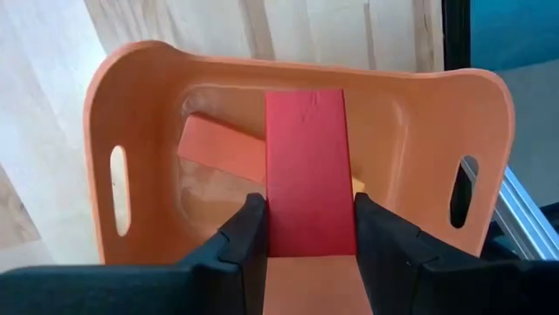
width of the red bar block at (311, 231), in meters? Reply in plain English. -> To fit around the red bar block at (311, 231), the fingers should spread 0.029 m.
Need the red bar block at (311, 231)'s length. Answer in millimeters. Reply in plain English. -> The estimated length of the red bar block at (311, 231) is 59 mm.
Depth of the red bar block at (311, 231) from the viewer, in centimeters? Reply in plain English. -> Along the camera's viewing axis, the red bar block at (311, 231) is 9.5 cm out.
